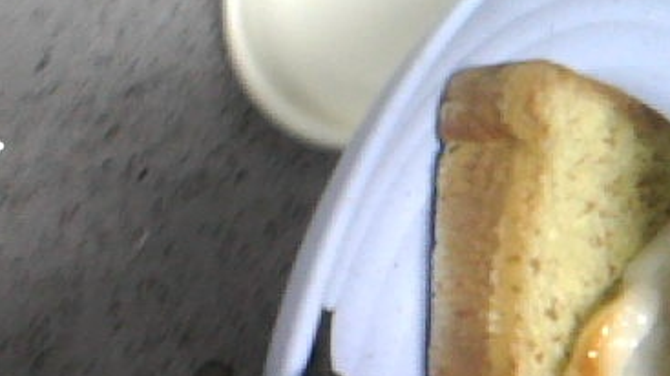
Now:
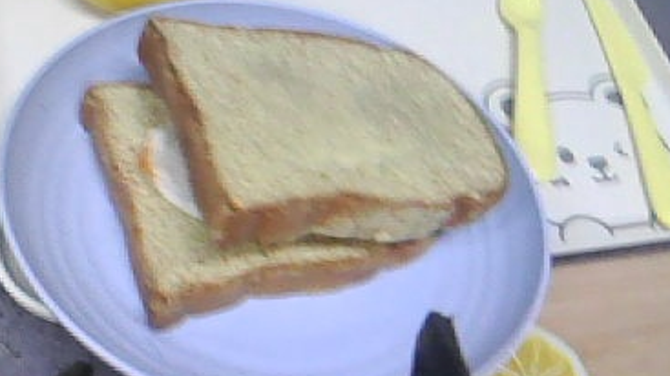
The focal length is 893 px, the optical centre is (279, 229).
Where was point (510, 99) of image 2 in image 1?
out of view
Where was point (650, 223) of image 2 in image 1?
out of view
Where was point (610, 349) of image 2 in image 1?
out of view
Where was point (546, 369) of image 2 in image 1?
out of view
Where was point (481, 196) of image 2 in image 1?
out of view
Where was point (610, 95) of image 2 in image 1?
out of view
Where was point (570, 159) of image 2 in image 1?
out of view
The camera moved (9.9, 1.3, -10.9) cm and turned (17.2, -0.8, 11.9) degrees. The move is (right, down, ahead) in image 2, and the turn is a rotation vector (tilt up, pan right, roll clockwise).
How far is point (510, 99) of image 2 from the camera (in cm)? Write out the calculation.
Match in image 1: out of view, so can't triangulate
Depth by eye ~ 47.3 cm
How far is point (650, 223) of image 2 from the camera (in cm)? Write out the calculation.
Match in image 1: out of view, so can't triangulate
Depth by eye ~ 44.9 cm
